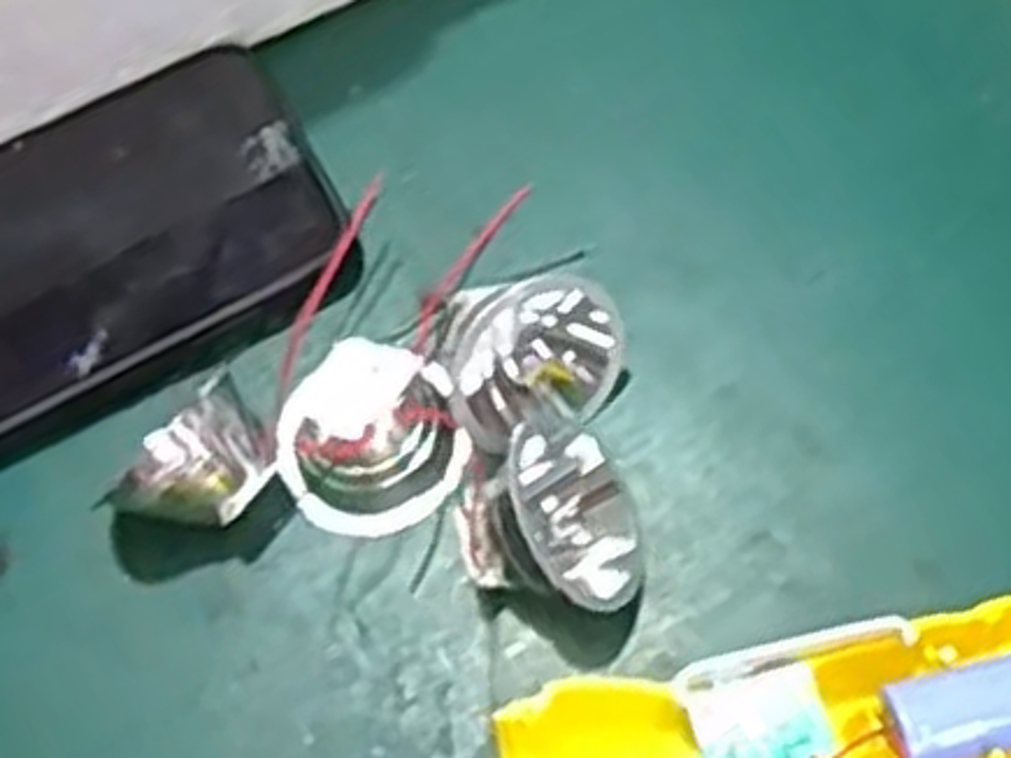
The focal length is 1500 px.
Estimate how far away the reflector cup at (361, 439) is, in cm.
34.9
